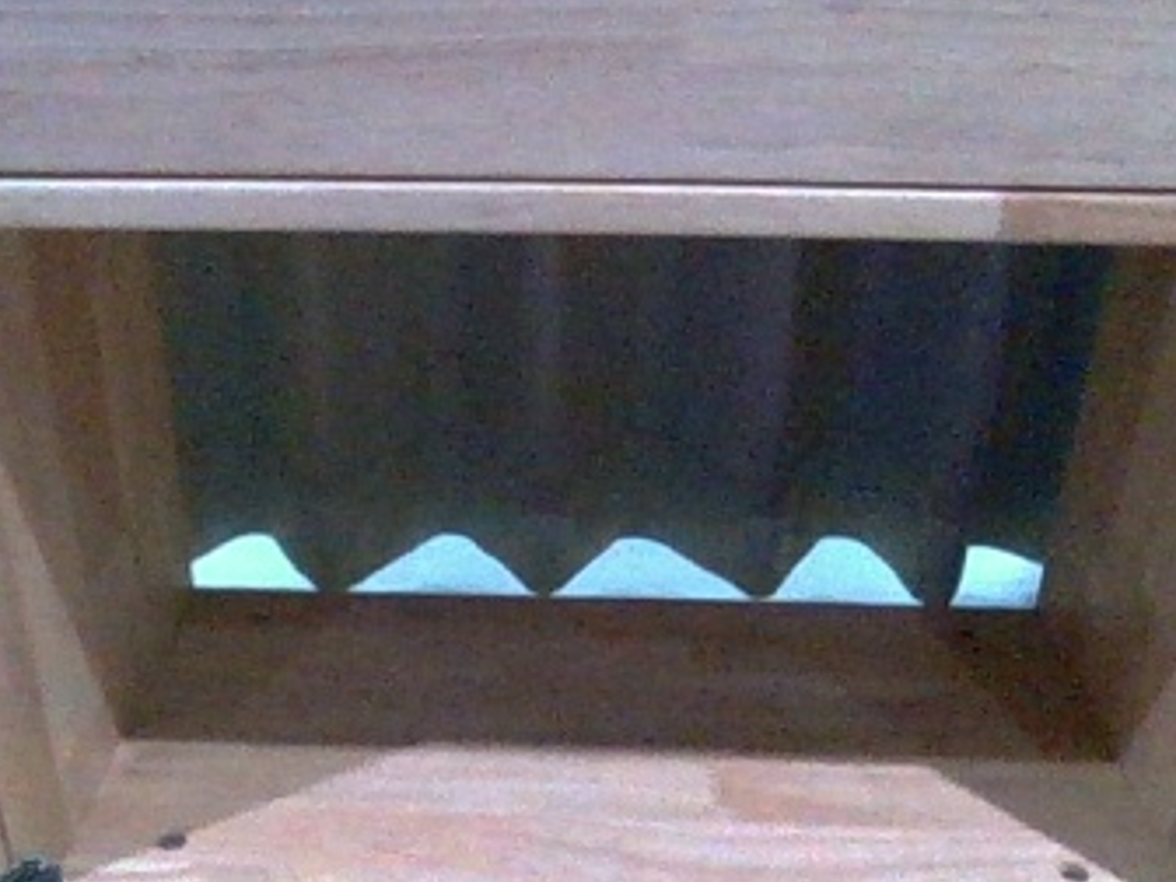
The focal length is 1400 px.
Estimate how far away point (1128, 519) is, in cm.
72.5
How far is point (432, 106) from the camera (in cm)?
45.1
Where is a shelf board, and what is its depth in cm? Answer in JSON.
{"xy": [575, 768], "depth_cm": 75.1}
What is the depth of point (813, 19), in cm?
43.4
